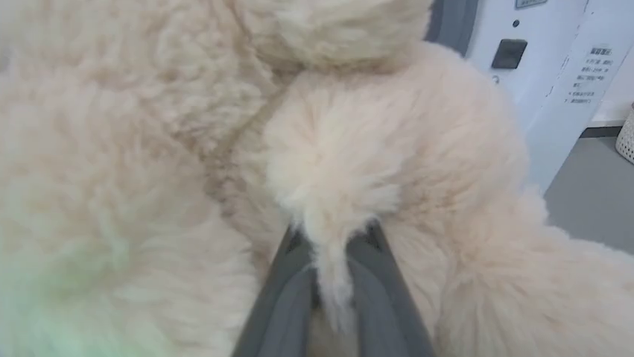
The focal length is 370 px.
camera depth of the point at <478, 45> ... 10.0 inches
camera depth of the point at <628, 235> ... 31.5 inches
camera depth of the point at <620, 162> ... 40.5 inches
camera depth of the point at <475, 35> ... 9.8 inches
camera depth of the point at <602, 235> ... 31.2 inches
camera depth of the point at <548, 28> ... 9.8 inches
the point at <628, 28> z-depth ... 9.6 inches
real distance the point at <548, 28> to the point at <602, 235> ... 30.4 inches
